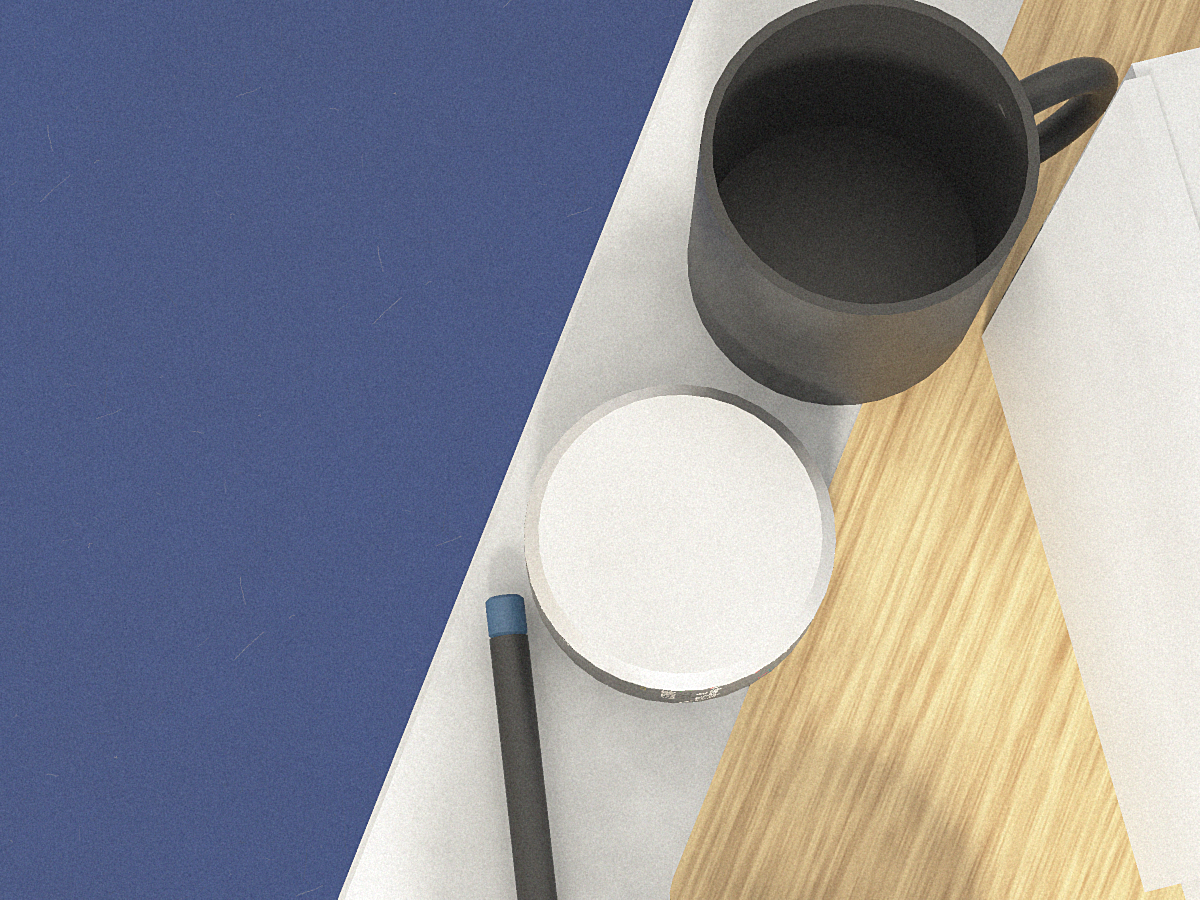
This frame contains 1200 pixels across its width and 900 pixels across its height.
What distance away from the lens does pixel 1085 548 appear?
26.60 inches

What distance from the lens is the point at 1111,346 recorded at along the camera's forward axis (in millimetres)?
601

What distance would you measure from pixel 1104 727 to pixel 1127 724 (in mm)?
28

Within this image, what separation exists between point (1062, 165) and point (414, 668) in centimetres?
95.9

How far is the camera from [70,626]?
65.08 inches

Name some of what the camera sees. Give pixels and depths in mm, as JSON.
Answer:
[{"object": "mug", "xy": [868, 191], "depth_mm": 744}]

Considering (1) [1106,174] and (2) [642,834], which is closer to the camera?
(1) [1106,174]

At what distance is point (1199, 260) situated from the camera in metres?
0.53

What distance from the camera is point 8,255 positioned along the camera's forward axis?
170.9 cm

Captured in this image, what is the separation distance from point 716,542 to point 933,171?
13.7cm

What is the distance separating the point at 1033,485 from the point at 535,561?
5.67 inches

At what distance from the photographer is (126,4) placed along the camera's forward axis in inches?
68.86

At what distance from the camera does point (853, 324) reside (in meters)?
0.65

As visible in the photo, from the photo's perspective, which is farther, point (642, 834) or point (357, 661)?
point (357, 661)

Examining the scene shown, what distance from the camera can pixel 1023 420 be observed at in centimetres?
71.2

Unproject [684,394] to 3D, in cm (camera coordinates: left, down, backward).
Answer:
(-2.3, -1.5, -69.9)

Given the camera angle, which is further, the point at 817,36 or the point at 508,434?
the point at 508,434

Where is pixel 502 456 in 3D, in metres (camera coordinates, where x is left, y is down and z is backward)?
(0.064, 0.004, -1.679)
